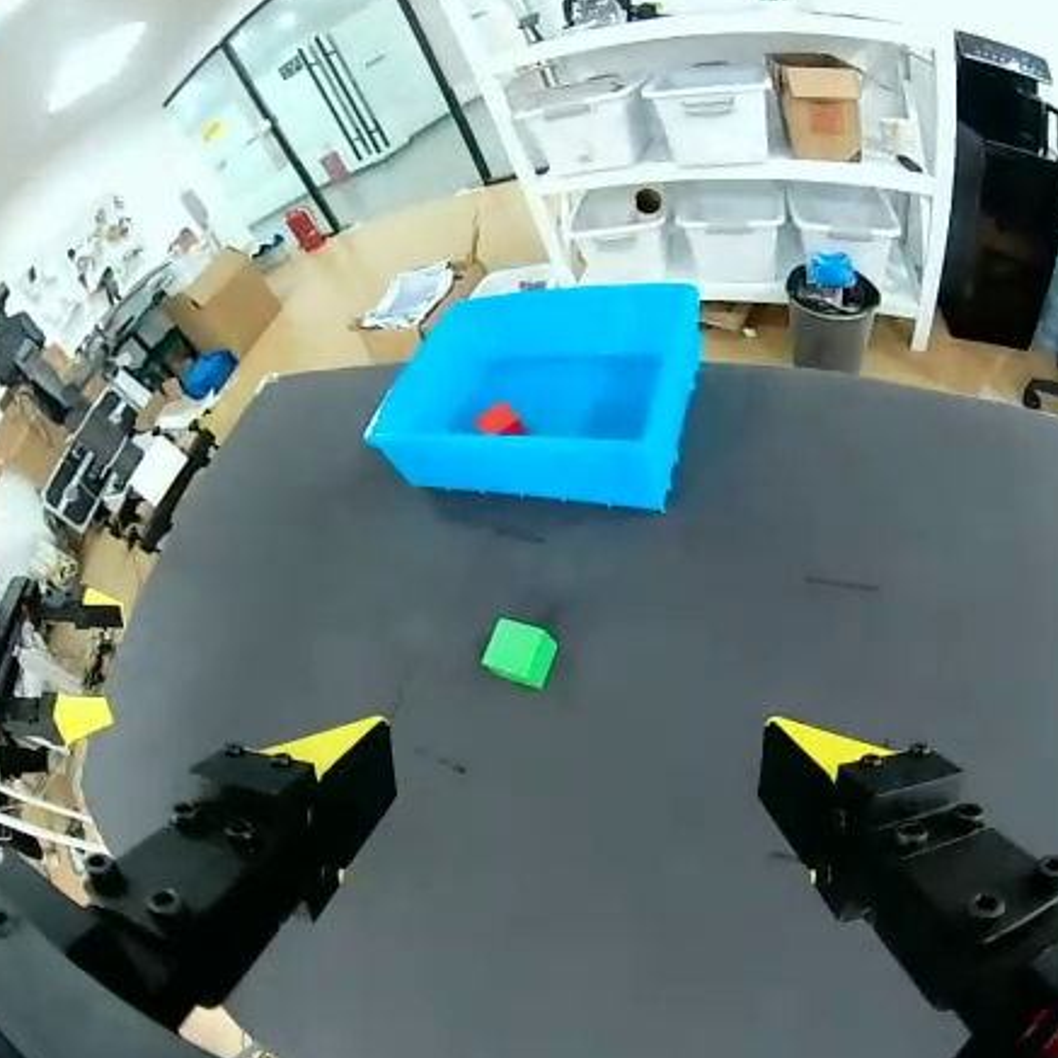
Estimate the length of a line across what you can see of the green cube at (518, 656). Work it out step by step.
True span ≈ 3.6 cm
Endpoints: (510, 682), (530, 622)
Span in pixels = √((530 − 510)² + (682 − 622)²) = 63 px
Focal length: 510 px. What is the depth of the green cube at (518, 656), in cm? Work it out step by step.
Distance from the camera = focal length × true span ÷ span in pixels = 510 × 3.6 ÷ 63 = 29.1 cm
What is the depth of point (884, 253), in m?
1.050
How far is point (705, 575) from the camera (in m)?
0.307
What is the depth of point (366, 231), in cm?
294.6
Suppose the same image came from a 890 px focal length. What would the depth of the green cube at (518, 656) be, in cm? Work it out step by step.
Distance from the camera = focal length × true span ÷ span in pixels = 890 × 3.6 ÷ 63 = 50.9 cm
